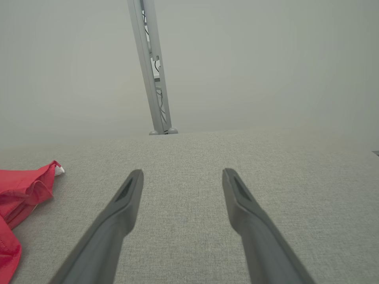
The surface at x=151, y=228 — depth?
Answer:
It's roughly 20.6 centimetres from the lens.
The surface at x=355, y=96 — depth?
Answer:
It's roughly 69.1 centimetres from the lens.
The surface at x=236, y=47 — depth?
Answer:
It's roughly 63.1 centimetres from the lens.
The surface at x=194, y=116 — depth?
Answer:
It's roughly 74.2 centimetres from the lens.
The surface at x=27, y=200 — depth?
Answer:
It's roughly 21.9 centimetres from the lens.
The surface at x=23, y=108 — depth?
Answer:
It's roughly 70.5 centimetres from the lens.
